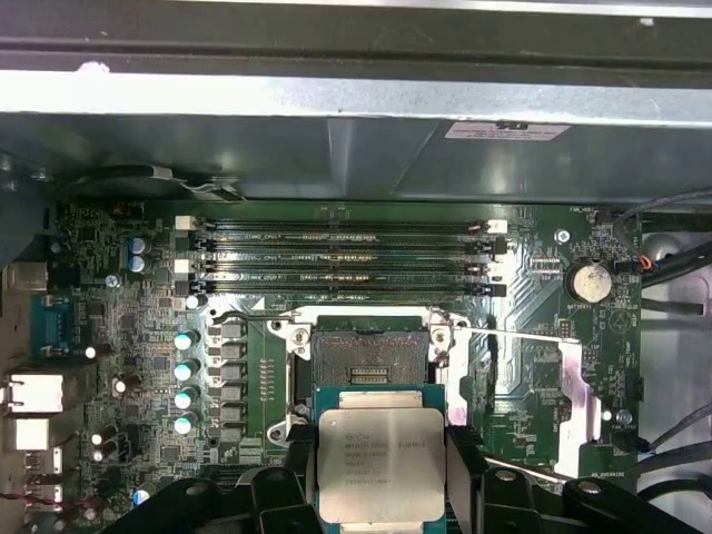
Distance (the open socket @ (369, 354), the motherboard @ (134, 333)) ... 12.0 centimetres
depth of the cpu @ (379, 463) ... 14.4 centimetres
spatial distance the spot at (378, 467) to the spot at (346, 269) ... 10.4 centimetres
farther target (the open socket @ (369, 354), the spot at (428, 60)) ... the open socket @ (369, 354)
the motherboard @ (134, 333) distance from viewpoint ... 22.2 centimetres
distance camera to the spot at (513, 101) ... 7.6 centimetres
